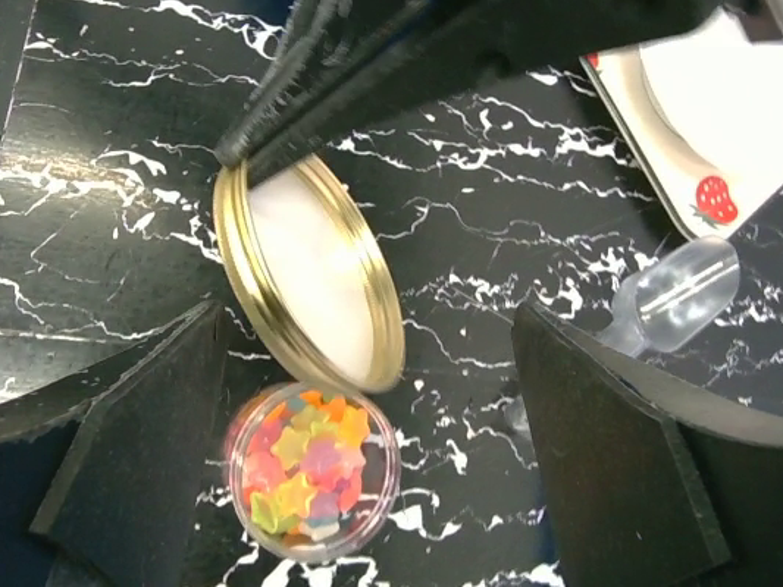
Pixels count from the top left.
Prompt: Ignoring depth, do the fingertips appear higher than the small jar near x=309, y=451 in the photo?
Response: Yes.

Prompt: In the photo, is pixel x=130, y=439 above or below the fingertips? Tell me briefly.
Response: Pixel x=130, y=439 appears below the fingertips in the photo.

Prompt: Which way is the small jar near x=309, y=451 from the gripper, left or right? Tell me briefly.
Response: Left, judging by the image.

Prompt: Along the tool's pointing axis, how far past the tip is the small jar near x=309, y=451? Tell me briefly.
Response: Estimated 1.0 inches.

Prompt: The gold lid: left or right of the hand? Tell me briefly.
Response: Left, I think.

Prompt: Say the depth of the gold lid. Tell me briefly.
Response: Close to 5.7 inches.

